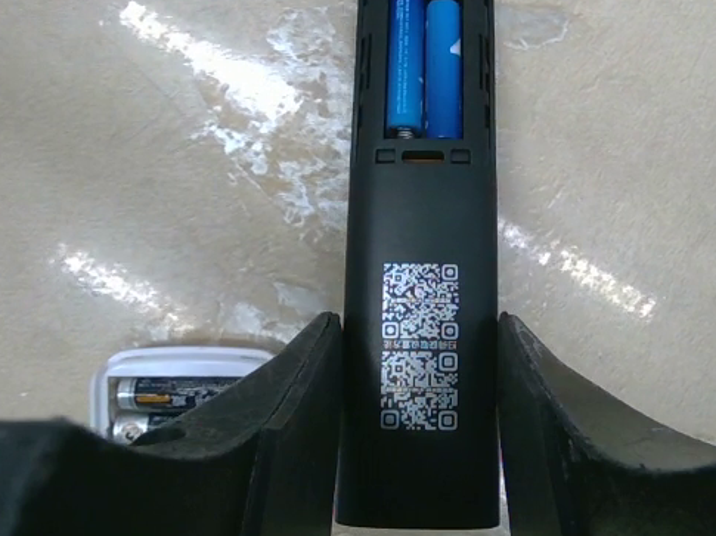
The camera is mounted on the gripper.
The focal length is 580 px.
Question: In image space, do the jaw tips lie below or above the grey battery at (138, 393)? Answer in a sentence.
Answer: In the photo, the jaw tips are above the grey battery at (138, 393).

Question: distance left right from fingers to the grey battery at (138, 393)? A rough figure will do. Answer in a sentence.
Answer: For the fingers to line up with the grey battery at (138, 393), the hand should shift 0.08 m left.

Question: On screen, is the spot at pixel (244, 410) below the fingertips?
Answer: Yes.

